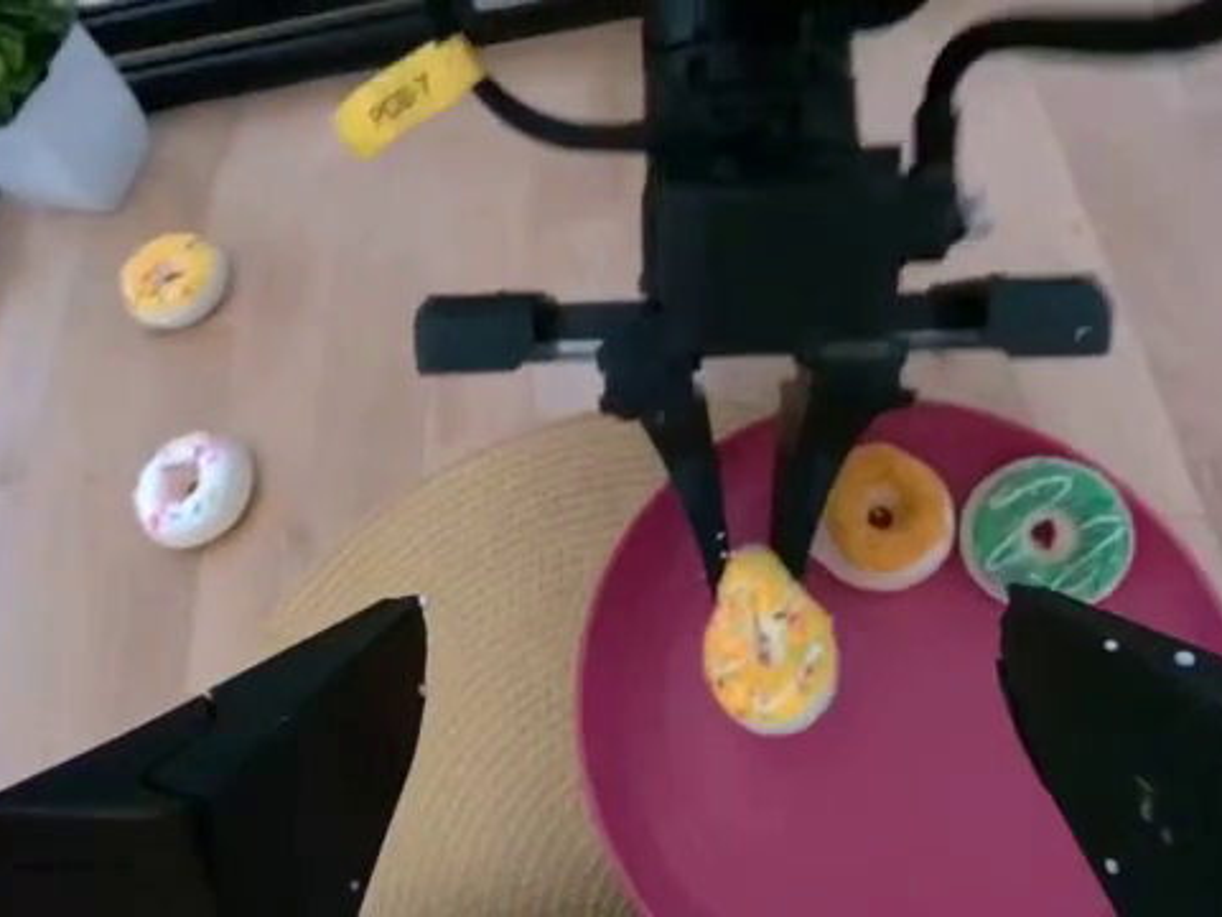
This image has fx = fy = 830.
Estimate the camera's range to the green donut at (1042, 526).
Answer: 10.3 in
depth check: the yellow tag at (408, 95) vs the orange donut at (879, 513), which is farther
Answer: the orange donut
From this photo, how wide is the pink donut at (194, 490)?
Answer: 1.9 in
